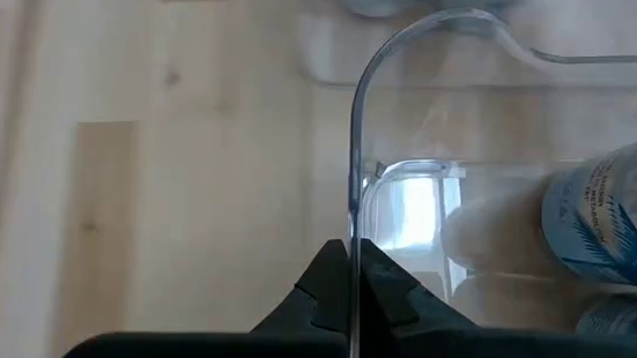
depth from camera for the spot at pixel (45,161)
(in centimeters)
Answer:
20.3 cm
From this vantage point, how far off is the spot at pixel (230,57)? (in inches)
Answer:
8.4 in
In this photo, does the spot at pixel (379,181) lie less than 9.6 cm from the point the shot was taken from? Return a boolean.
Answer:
false
